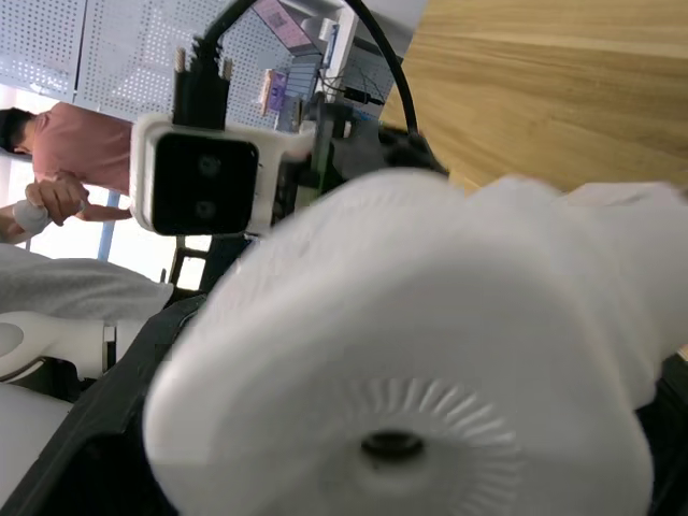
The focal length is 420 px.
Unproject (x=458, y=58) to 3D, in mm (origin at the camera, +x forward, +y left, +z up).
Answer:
(491, -133, 237)

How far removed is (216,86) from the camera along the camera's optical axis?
166 millimetres

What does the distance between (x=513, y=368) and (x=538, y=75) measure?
0.406 meters

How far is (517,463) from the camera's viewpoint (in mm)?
56

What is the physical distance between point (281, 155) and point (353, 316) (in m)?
0.135

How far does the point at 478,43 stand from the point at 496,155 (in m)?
0.145

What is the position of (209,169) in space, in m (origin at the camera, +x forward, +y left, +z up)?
(0.166, 0.054, 0.036)

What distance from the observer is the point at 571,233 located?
0.191ft

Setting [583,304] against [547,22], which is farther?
[547,22]

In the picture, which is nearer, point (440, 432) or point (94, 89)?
point (440, 432)

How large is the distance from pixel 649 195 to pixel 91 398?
3.82 inches

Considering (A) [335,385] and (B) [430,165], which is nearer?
(A) [335,385]

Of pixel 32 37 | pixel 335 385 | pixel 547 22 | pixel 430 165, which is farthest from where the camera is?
pixel 32 37

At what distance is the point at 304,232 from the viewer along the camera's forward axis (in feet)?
0.213

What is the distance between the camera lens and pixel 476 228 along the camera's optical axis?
5.3 centimetres

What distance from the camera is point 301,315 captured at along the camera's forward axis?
0.051 metres

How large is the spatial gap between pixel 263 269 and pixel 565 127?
36.3 centimetres

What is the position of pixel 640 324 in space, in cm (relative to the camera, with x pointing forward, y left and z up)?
(6.0, -4.2, -0.9)

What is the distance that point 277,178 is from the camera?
0.571 ft

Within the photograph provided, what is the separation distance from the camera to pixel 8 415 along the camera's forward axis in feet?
0.816

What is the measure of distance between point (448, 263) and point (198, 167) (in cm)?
13.9

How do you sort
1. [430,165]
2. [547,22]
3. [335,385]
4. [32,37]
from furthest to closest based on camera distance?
[32,37]
[547,22]
[430,165]
[335,385]

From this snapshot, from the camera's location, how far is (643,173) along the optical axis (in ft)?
0.949
